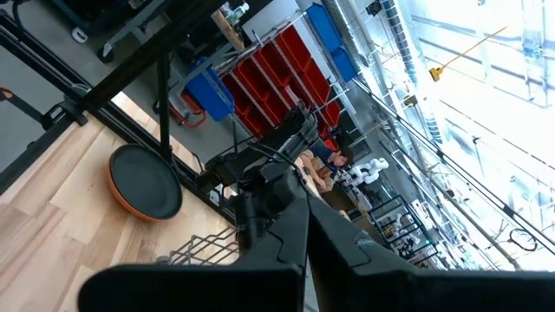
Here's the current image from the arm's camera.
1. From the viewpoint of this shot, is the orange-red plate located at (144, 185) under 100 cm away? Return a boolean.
True
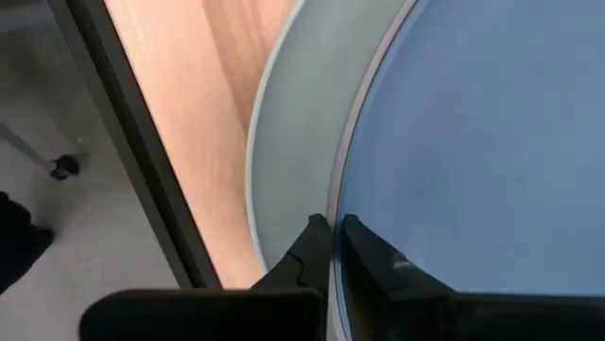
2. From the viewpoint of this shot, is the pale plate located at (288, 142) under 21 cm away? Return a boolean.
True
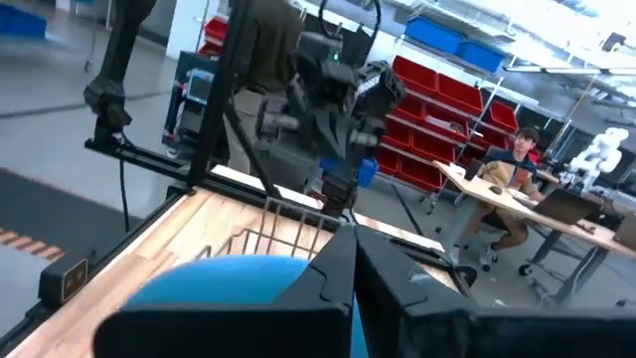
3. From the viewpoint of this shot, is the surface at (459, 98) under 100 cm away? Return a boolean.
False
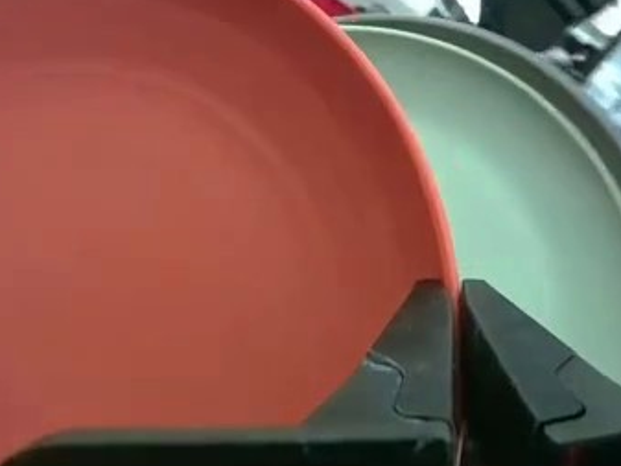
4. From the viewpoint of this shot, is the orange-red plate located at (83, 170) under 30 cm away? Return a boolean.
True
